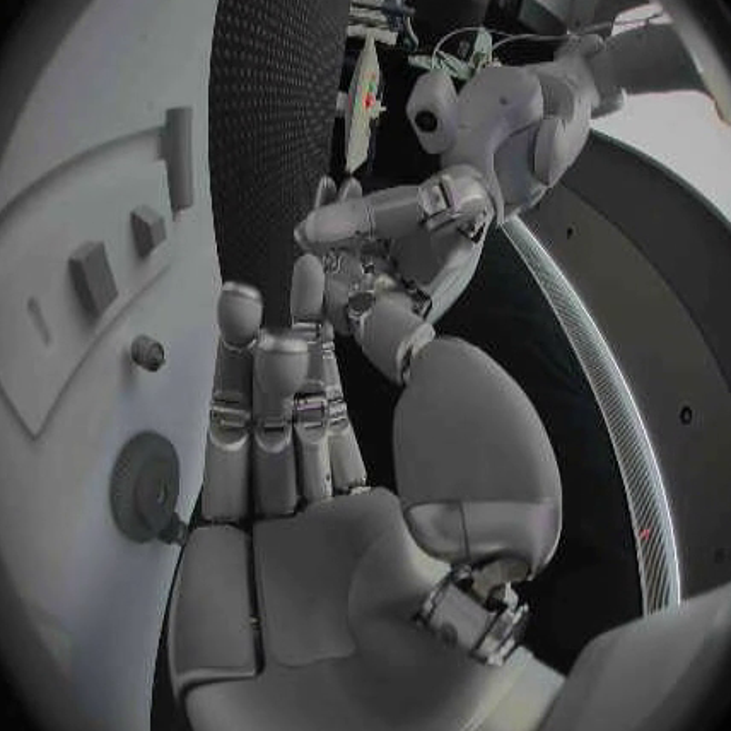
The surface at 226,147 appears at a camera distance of 0.13m.
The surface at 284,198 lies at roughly 0.28m from the camera.
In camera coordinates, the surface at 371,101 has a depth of 0.97m.
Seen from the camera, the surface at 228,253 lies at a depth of 0.18m.
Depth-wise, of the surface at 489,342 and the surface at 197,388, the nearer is the surface at 197,388.
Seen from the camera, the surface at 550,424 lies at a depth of 0.89m.
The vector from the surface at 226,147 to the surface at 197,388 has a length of 0.16m.
